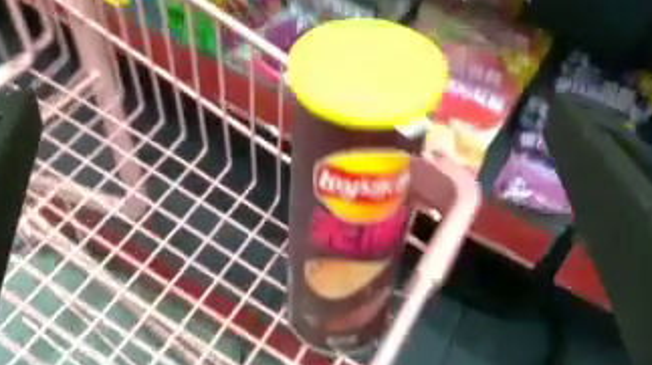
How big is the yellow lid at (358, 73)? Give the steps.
Physical size ≈ 7.0 cm
Opposite edges: (287, 73), (447, 73)
Size in pixels = 447 - 287 = 160 px
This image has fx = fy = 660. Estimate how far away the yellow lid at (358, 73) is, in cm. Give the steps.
Distance from the camera = focal length × physical size / size in pixels = 660 × 7.0 / 160 = 28.9 cm
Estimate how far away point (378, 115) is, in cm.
27.4
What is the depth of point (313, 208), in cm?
32.9
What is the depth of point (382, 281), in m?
0.37
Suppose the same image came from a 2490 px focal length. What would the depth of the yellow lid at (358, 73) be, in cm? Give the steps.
Distance from the camera = focal length × physical size / size in pixels = 2490 × 7.0 / 160 = 108.9 cm
